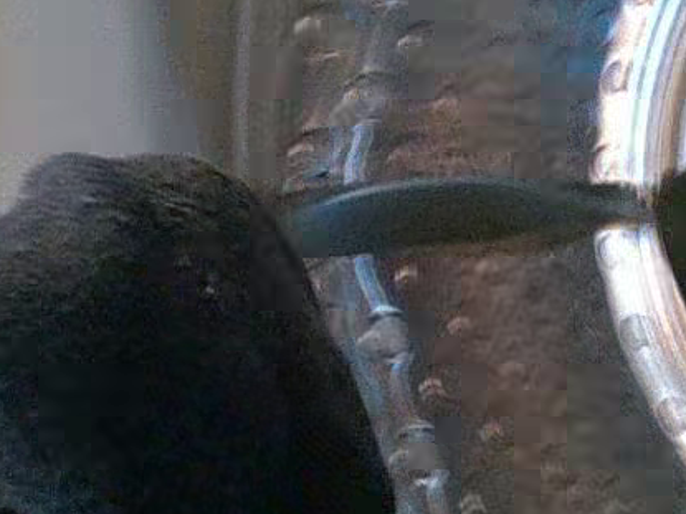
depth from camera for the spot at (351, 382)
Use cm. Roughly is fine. 9 cm.
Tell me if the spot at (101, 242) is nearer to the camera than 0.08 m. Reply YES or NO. YES.
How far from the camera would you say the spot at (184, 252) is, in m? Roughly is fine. 0.07 m.
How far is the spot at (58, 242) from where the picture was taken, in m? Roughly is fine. 0.06 m.
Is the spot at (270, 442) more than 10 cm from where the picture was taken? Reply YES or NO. NO.
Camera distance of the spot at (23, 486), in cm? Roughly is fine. 6 cm.
